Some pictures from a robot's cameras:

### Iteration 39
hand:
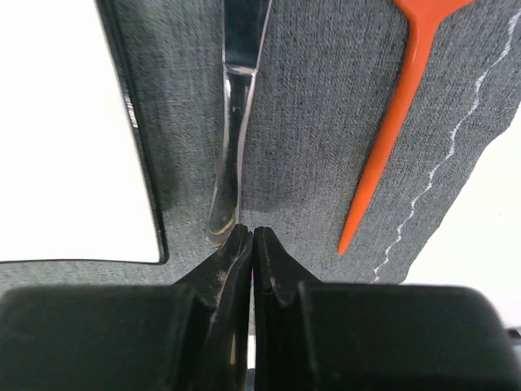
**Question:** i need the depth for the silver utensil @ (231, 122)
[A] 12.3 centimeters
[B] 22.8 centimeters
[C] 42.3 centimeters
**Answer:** A

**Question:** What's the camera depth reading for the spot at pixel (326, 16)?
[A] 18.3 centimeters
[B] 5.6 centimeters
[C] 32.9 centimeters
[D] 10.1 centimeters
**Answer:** D

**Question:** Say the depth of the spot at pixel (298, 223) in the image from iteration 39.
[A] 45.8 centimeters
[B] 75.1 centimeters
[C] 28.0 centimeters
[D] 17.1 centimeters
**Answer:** D

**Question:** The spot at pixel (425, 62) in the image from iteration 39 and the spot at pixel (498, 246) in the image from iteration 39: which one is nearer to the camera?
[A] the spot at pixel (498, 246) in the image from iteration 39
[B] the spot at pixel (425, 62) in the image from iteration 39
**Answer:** B


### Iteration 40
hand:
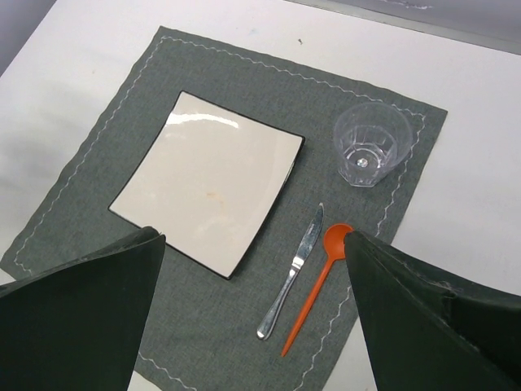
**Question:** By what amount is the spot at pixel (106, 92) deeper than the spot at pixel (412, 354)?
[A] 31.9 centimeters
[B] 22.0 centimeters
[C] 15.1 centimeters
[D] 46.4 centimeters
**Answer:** D

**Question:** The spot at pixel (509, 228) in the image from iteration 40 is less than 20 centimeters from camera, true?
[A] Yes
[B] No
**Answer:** B

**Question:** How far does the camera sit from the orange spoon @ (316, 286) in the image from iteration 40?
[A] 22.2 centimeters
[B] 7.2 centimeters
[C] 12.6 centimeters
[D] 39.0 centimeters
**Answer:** D

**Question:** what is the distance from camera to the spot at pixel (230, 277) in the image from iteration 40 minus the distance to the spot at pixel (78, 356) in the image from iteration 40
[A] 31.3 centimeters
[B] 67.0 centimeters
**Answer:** A

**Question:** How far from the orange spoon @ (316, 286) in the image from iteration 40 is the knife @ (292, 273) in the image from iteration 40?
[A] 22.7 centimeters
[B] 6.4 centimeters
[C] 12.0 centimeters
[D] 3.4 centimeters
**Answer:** D

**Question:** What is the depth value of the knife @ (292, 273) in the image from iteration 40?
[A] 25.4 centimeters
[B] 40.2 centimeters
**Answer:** B

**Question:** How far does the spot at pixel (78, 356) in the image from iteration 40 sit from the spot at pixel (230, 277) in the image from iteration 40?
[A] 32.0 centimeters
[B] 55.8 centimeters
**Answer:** A

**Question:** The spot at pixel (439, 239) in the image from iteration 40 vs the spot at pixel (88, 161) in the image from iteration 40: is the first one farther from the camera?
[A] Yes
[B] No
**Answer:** B

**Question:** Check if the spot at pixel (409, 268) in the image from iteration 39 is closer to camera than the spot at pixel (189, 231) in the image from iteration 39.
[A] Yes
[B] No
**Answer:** B

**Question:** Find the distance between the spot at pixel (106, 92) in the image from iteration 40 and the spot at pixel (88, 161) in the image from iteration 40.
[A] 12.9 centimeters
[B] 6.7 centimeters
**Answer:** A

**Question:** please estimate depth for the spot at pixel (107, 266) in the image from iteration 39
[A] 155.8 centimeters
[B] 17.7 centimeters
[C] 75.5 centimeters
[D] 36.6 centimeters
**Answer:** B

